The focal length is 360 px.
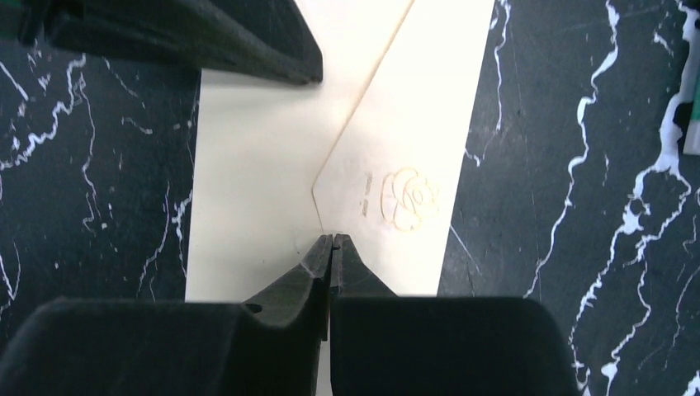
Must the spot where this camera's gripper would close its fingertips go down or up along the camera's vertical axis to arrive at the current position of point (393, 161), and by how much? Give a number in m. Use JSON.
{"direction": "up", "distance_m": 0.034}

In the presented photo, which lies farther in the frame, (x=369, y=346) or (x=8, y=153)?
(x=8, y=153)

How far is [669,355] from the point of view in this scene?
16.2cm

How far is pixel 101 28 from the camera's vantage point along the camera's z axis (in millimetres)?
93

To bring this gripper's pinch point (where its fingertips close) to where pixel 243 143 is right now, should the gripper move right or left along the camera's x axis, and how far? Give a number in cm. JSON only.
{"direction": "left", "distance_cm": 3.6}

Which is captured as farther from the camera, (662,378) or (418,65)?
(662,378)

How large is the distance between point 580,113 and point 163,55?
15.6cm

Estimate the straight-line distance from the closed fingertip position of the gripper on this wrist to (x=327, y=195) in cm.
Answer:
2.0

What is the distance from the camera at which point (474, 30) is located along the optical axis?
5.49 inches

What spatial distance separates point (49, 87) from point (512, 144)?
7.55 inches

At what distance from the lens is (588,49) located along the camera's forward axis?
0.141m

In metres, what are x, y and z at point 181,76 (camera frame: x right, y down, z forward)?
(-0.069, -0.051, 0.144)

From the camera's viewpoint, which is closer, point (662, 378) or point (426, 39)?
point (426, 39)

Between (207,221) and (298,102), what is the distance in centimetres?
6.4

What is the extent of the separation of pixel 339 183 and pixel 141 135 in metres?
0.085

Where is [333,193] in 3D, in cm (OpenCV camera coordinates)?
(-0.7, -0.3, 15.0)

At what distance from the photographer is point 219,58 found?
4.43 inches

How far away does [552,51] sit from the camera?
141 mm

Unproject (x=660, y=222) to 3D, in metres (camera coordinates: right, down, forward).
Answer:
(0.133, 0.009, 0.152)

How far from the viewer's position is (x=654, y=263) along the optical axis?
6.10 inches

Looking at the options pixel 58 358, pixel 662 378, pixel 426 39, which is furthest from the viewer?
pixel 662 378

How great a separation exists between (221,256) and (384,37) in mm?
114

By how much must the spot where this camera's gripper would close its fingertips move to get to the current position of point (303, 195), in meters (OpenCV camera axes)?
(-0.012, -0.020, 0.002)

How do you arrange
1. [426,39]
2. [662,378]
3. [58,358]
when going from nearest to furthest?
[58,358] → [426,39] → [662,378]

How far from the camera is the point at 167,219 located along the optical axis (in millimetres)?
154

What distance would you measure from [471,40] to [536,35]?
26 millimetres

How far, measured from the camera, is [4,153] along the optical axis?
0.491ft
